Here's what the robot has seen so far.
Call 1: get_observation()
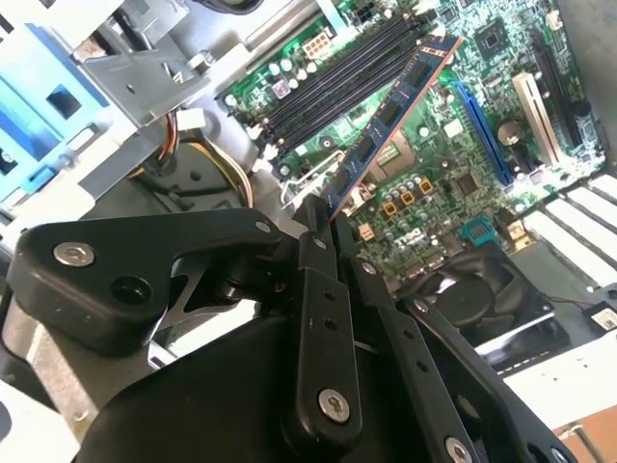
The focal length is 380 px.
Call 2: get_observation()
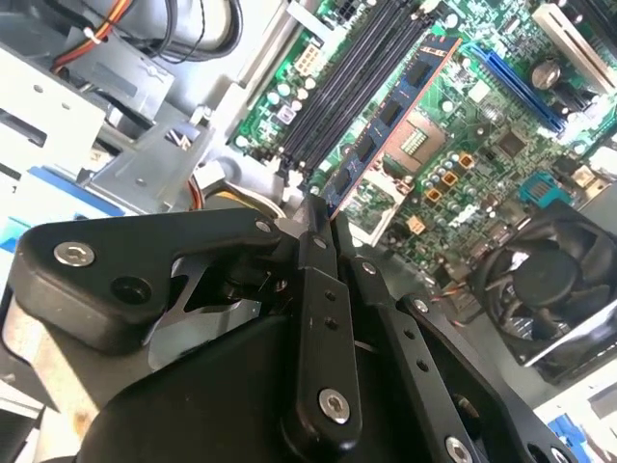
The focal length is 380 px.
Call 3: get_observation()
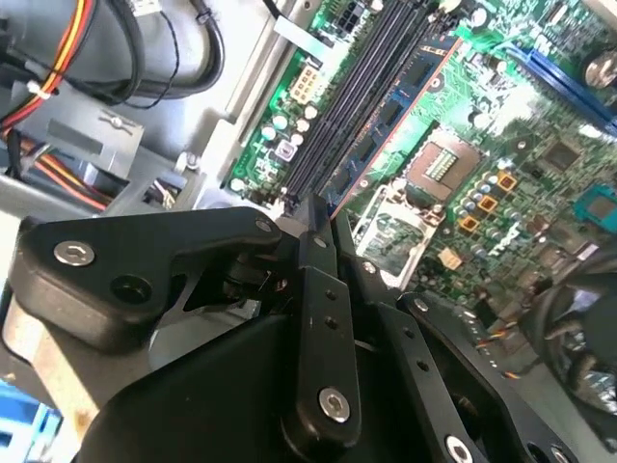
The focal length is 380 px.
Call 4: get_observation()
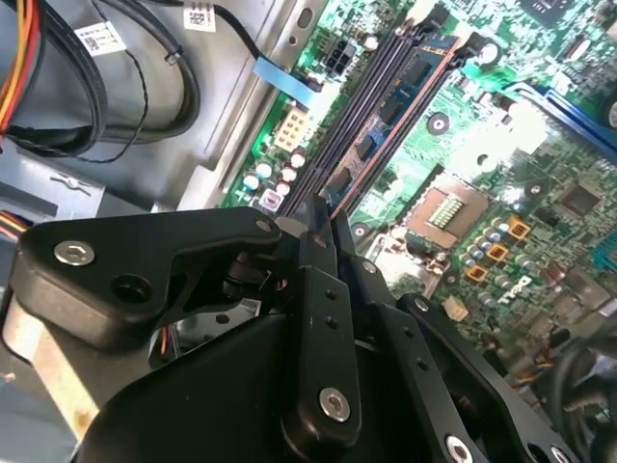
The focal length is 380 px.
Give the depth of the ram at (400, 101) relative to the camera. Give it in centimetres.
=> about 14.8 cm
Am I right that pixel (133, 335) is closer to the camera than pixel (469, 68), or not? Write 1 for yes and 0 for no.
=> 1
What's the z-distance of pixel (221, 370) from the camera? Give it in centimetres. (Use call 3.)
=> about 6.8 cm
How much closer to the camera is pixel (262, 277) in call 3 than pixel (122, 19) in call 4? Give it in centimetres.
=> 7.1 cm
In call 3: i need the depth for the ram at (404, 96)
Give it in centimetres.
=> about 14.5 cm
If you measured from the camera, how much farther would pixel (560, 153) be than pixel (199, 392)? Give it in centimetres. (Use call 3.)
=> about 18.9 cm
